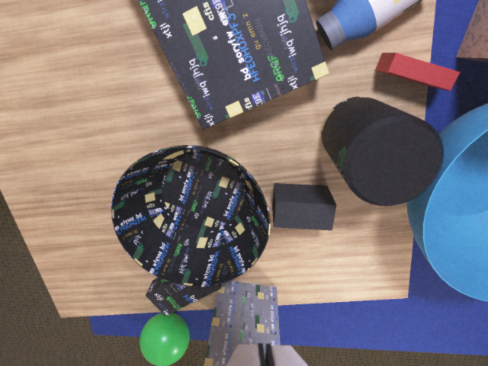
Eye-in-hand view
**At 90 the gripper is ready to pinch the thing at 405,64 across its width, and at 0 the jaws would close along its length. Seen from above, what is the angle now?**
13 degrees.

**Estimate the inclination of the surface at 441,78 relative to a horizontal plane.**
0 degrees.

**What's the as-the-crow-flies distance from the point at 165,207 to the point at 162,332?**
167 mm.

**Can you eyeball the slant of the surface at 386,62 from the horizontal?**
90 degrees.

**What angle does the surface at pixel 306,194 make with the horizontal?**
90 degrees.

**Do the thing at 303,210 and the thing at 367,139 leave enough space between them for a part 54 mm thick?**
Nope.

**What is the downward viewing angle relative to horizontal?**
67 degrees.

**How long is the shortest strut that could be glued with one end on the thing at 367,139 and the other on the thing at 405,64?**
25 mm.

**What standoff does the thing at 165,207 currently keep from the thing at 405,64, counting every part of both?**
153 mm.

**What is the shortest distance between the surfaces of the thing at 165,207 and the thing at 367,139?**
70 mm.

